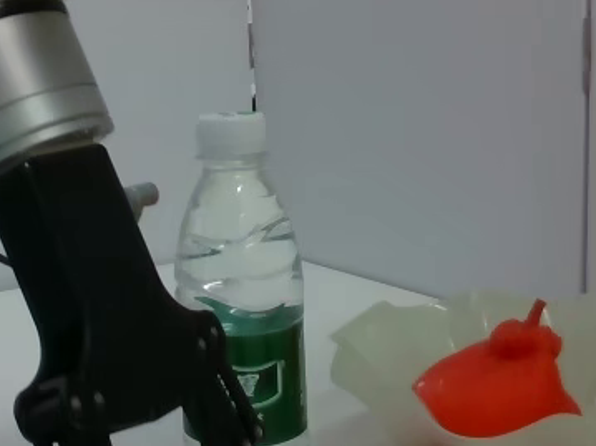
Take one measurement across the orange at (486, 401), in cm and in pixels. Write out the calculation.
True size ≈ 6.1 cm
Endpoints: (444, 427), (557, 358)
Apparent size = √((557 − 444)² + (427 − 358)²) = 132 px
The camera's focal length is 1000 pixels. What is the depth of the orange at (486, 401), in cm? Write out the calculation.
Distance = focal length × true size ÷ apparent size = 1000 × 6.1 ÷ 132 = 46.2 cm
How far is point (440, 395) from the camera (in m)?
0.47
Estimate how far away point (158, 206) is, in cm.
100.1
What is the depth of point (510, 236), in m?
0.74
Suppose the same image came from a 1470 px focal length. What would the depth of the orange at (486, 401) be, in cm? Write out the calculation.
Distance = focal length × true size ÷ apparent size = 1470 × 6.1 ÷ 132 = 67.9 cm
